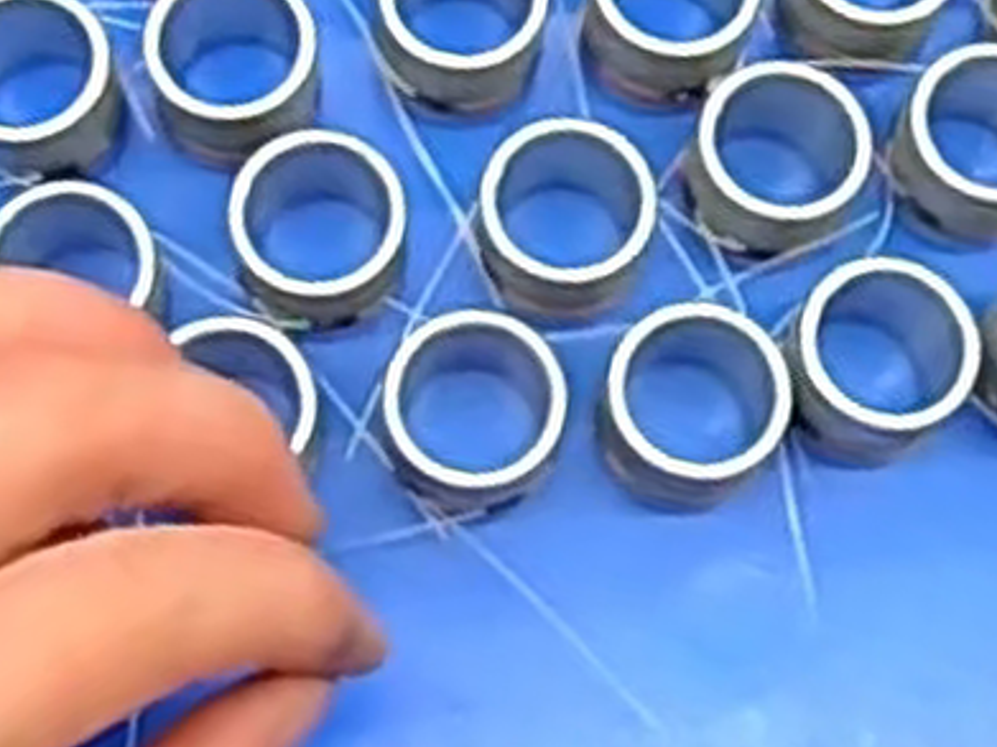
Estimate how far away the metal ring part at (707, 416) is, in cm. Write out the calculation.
Endpoints: (695, 301), (695, 508)
Physical span ~ 2.9 cm
Apparent span = 508 - 301 = 207 px
Focal length ~ 1980 px
Distance = focal length * physical span / apparent span = 1980 * 2.9 / 207 = 27.7 cm
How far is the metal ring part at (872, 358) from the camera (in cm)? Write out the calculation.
Endpoints: (883, 256), (883, 460)
Physical span ~ 2.9 cm
Apparent span = 460 - 256 = 204 px
Distance = focal length * physical span / apparent span = 1980 * 2.9 / 204 = 28.1 cm
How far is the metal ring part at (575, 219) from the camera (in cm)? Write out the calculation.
Endpoints: (564, 117), (564, 321)
Physical span ~ 2.9 cm
Apparent span = 321 - 117 = 204 px
Distance = focal length * physical span / apparent span = 1980 * 2.9 / 204 = 28.1 cm
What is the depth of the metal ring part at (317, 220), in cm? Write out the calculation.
Endpoints: (317, 129), (317, 329)
Physical span ~ 2.9 cm
Apparent span = 329 - 129 = 200 px
Distance = focal length * physical span / apparent span = 1980 * 2.9 / 200 = 28.7 cm
